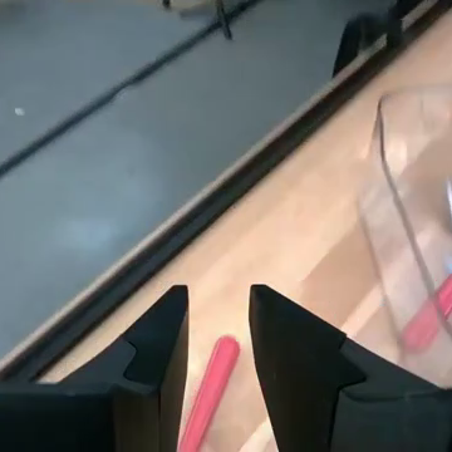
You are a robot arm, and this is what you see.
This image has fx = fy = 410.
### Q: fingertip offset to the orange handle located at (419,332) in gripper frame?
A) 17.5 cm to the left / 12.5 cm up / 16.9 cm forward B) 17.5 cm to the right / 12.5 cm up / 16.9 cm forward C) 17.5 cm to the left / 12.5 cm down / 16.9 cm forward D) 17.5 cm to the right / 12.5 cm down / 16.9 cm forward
D

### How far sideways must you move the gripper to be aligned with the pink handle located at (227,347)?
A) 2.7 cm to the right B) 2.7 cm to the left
A

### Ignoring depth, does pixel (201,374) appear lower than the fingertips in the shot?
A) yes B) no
A

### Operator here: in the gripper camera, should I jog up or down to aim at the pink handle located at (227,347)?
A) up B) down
B

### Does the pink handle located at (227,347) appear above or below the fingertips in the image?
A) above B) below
B

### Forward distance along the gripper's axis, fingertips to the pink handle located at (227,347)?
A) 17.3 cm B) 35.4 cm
A

